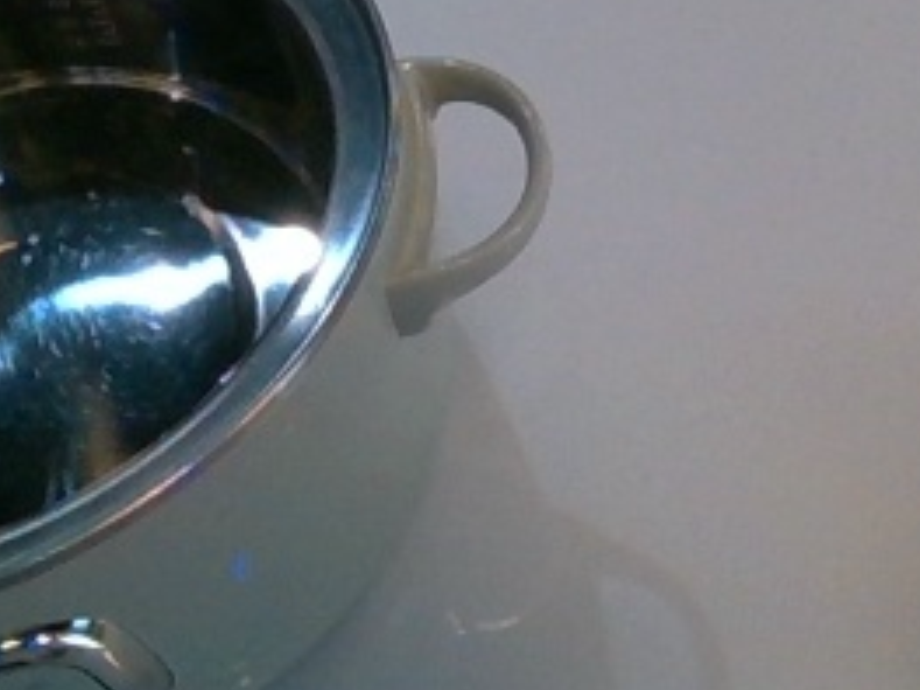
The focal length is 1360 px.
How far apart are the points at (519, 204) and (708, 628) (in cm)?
15.3
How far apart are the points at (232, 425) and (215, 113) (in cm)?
18.8
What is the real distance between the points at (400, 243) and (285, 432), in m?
0.06
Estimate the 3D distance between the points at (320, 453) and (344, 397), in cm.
1.5
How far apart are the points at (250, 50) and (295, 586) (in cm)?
16.3
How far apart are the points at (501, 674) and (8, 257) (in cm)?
20.8
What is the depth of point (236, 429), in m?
0.29
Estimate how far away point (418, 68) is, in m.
0.37
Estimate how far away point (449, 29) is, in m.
0.35
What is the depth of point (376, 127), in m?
0.35
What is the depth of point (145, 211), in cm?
45.8
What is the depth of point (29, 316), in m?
0.41
